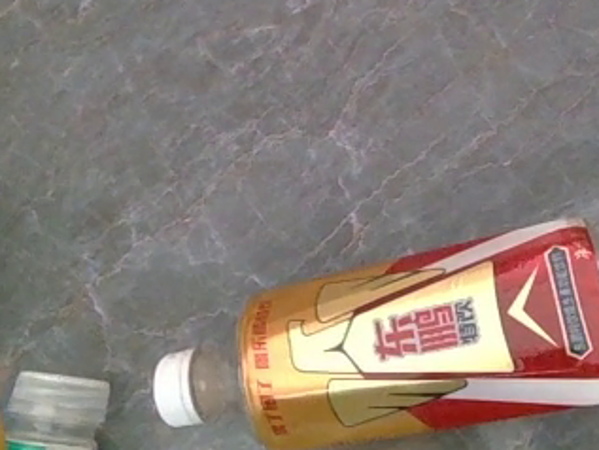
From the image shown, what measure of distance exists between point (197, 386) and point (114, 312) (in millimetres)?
92

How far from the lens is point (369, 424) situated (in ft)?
0.895

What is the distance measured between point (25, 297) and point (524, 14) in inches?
11.47

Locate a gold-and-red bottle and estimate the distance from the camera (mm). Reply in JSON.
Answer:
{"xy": [435, 333], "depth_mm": 261}

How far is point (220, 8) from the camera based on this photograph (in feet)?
1.329

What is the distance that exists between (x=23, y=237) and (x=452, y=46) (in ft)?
0.808

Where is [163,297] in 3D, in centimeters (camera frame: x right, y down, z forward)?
(-6.5, 3.4, 37.3)

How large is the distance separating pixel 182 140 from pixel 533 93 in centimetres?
18.1

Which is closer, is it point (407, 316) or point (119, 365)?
point (407, 316)

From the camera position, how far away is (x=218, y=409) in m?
0.310

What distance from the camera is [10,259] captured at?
0.408 metres

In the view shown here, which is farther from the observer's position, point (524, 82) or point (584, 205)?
point (524, 82)

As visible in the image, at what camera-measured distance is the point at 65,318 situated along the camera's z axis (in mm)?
388

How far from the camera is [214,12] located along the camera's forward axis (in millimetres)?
406

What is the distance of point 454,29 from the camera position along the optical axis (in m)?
0.357

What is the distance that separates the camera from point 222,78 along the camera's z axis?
0.394m

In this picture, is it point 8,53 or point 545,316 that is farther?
point 8,53

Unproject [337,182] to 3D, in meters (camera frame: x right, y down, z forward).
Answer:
(0.019, -0.021, 0.357)
